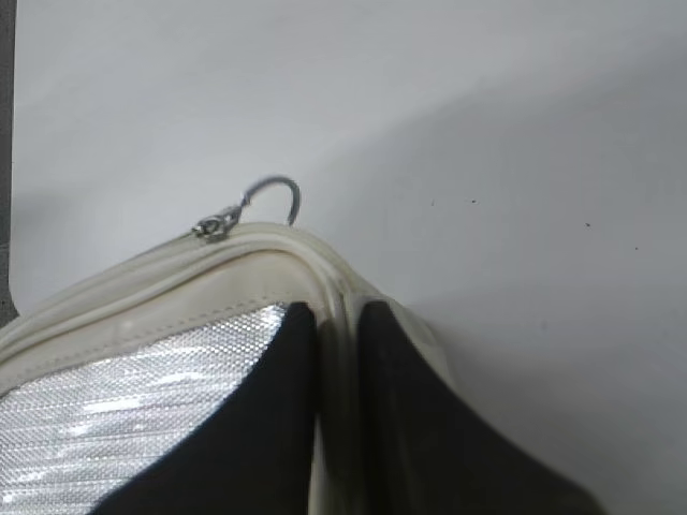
Looking at this photo, what's the depth of point column 276, row 446? Answer: approximately 6.8 cm
Is point column 9, row 177 more distant from the camera than 30 cm? Answer: yep
How do point column 669, row 287 and point column 212, row 93 compare, which is closer to the camera? Answer: point column 669, row 287
Is the camera more than 90 cm away from point column 174, row 130? Answer: nope
What's the camera depth reading for point column 164, row 98? Answer: approximately 38.2 cm
Could you tell me how far apart point column 164, row 98 and point column 669, row 287 really are? Answer: approximately 33.5 cm
I want to know how far point column 462, row 19 is from the camera. Answer: approximately 31.4 cm
